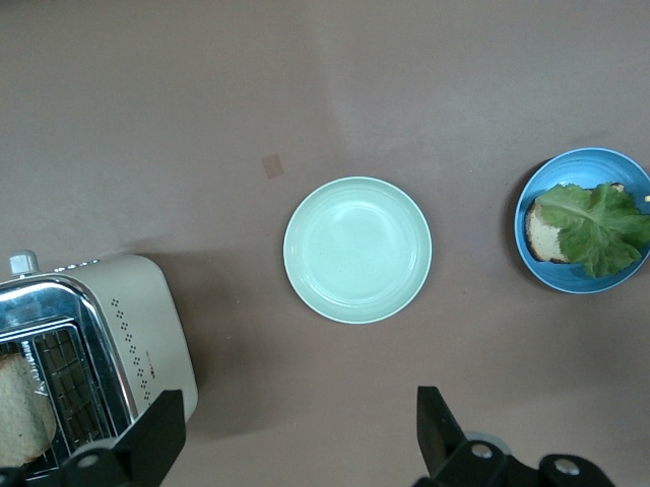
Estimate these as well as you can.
[request] In the image from the wrist camera, what shift lines the gripper up on the bread slice seen at (27, 423)? (in mm)
[reply] left 281 mm, then down 127 mm
[request] In the image from the wrist camera, what shift lines the gripper up on the plate seen at (358, 237)? (in mm)
[reply] right 50 mm, then up 42 mm
[request] Work out how far left or right the toaster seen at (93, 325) is from the claw. (in mm)
[reply] left 215 mm
[request] How far does the hand need to go straight ahead to be even with the bread slice seen at (27, 423)? (in mm)
[reply] 204 mm
